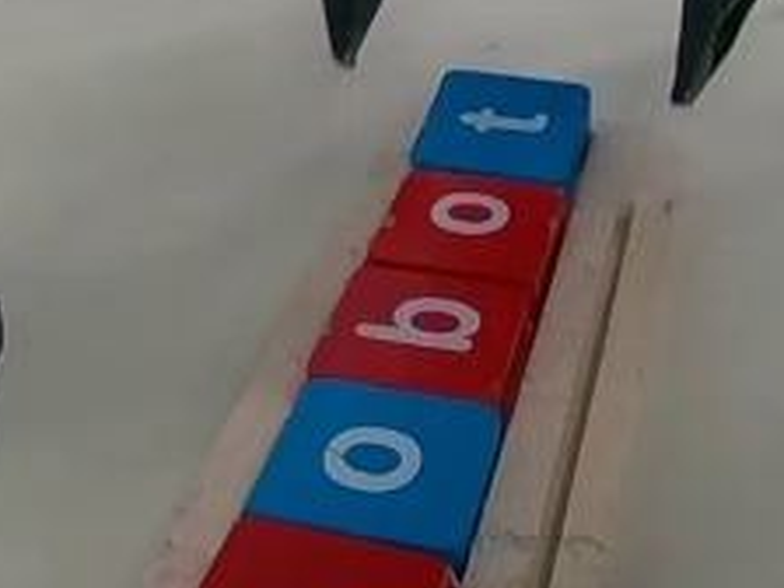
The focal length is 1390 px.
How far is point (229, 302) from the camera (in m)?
0.247
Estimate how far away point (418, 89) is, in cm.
29.6
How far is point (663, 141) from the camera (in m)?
0.283
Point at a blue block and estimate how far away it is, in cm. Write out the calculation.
Location: (372, 463)
Edges: (280, 433), (485, 493)
Size in the image = sqrt((485 - 280)^2 + (493 - 433)^2) = 214 px
Real size: about 3.0 cm
Distance from the camera = focal length * real size / size in the image = 1390 * 3.0 / 214 = 19.5 cm
